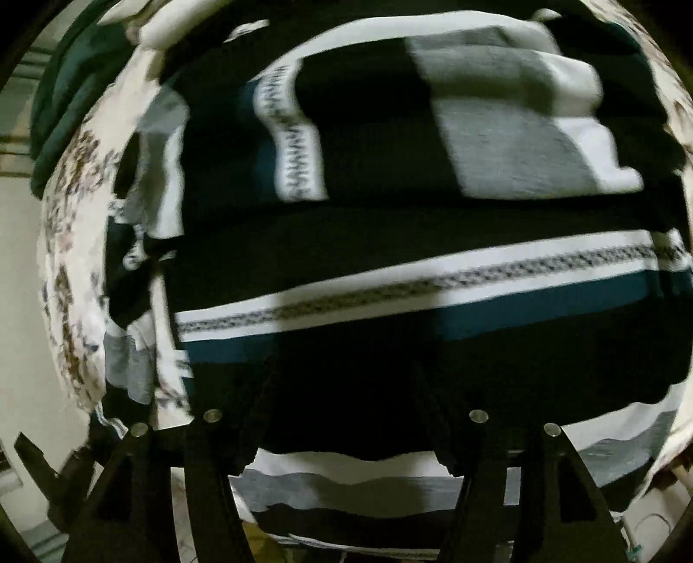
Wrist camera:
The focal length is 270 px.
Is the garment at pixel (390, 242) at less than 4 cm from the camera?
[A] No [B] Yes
[A]
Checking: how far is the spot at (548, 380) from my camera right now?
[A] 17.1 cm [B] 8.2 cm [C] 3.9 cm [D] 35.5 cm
[B]
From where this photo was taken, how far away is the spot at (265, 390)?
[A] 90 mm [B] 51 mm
[A]
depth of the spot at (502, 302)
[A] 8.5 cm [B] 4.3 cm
[A]
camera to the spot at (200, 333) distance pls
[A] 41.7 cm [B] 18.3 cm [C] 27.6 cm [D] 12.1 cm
[D]
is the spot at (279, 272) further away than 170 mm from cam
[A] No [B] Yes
[A]
